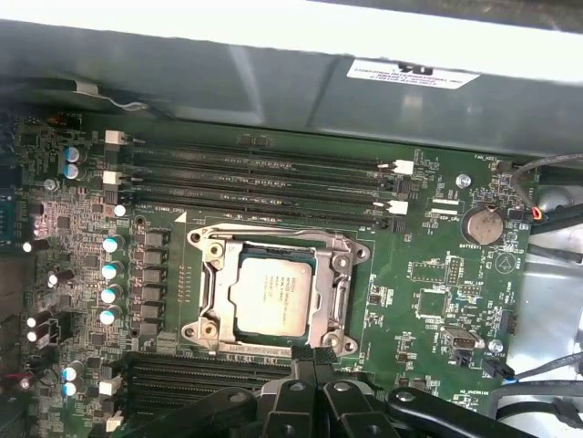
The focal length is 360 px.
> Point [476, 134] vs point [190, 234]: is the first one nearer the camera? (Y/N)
Y
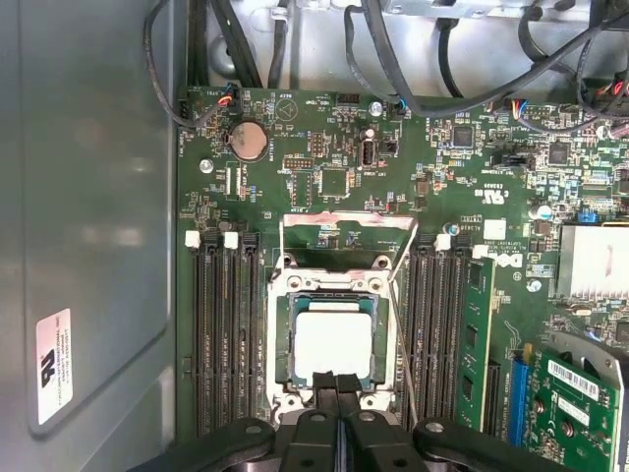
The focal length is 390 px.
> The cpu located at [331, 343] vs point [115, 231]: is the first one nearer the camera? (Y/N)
N
